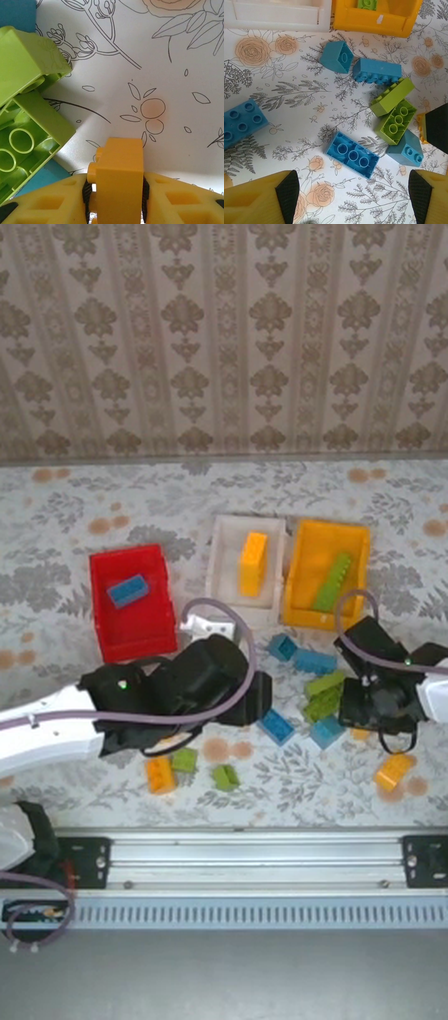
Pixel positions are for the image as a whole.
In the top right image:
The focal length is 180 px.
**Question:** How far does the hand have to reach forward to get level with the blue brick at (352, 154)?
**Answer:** 0.113 m

